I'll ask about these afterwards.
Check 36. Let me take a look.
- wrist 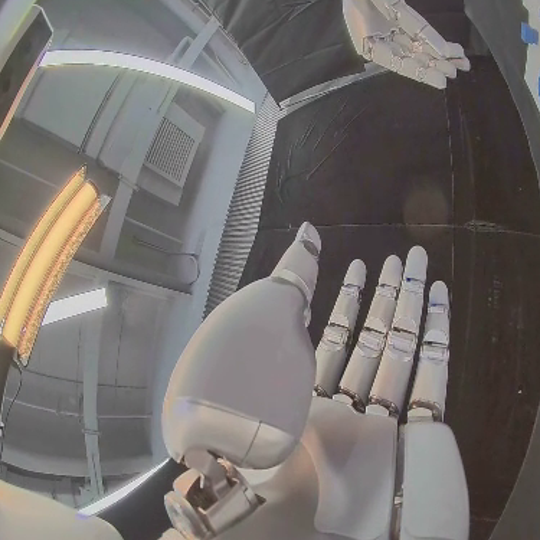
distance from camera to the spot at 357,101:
892 millimeters.
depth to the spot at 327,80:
1052 millimeters.
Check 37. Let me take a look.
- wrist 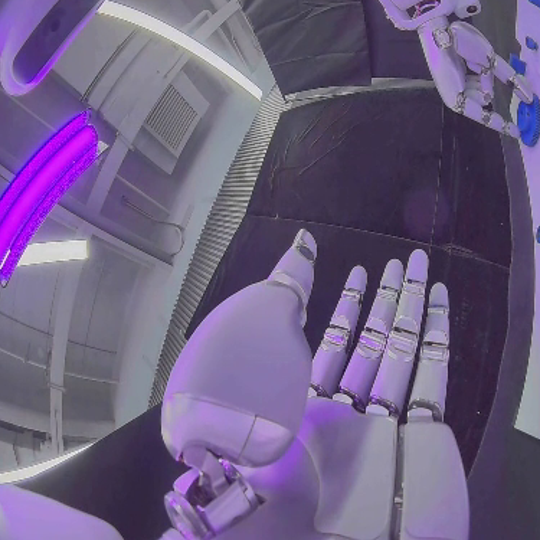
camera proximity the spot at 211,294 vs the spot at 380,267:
The spot at 380,267.
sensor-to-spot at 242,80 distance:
1611 millimeters.
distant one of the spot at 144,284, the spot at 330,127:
The spot at 144,284.
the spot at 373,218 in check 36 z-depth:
714 millimeters.
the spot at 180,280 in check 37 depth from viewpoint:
1558 millimeters.
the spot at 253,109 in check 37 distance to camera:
1917 millimeters.
